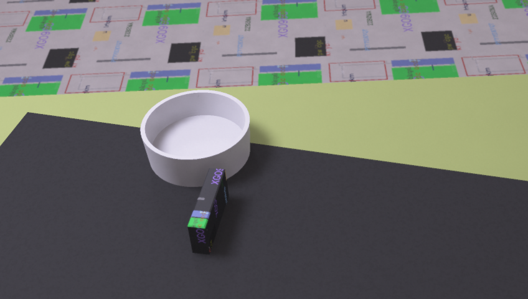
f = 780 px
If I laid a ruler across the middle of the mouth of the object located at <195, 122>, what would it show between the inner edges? 8cm.
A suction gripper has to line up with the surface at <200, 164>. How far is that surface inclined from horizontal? 86 deg.
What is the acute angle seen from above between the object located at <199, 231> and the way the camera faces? 15 deg.
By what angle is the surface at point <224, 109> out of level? 86 deg.
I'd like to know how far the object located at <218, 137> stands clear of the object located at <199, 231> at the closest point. 1cm.
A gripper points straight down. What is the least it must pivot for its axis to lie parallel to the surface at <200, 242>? 0 deg.
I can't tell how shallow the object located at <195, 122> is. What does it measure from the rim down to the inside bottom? 2cm.
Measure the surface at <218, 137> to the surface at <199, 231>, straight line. 11cm.
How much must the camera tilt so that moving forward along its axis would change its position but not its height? 41 deg.
